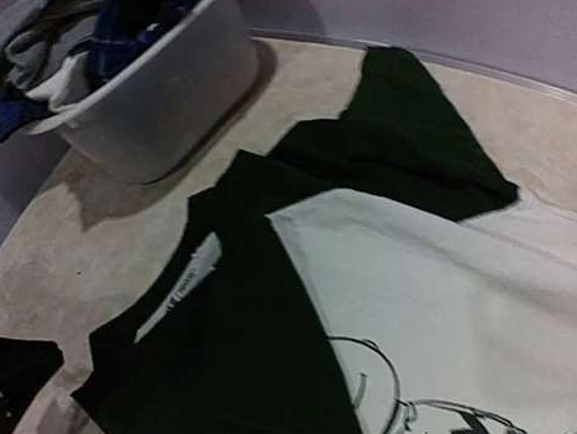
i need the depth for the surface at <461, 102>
37.8 centimeters
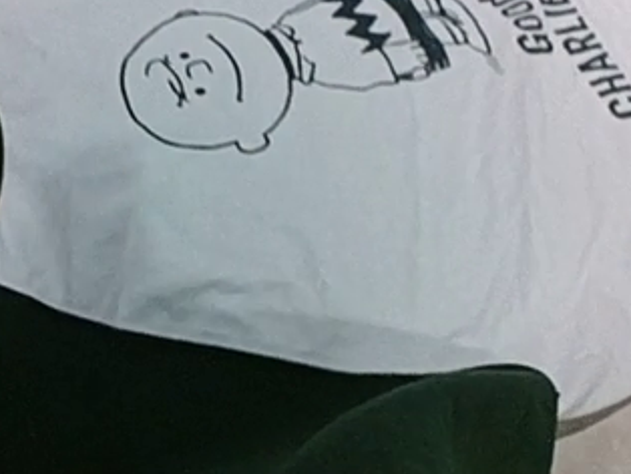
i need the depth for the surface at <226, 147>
33.5 centimeters
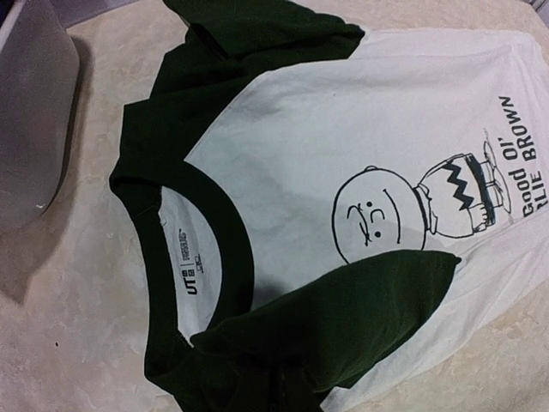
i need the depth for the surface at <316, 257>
22.6 centimeters
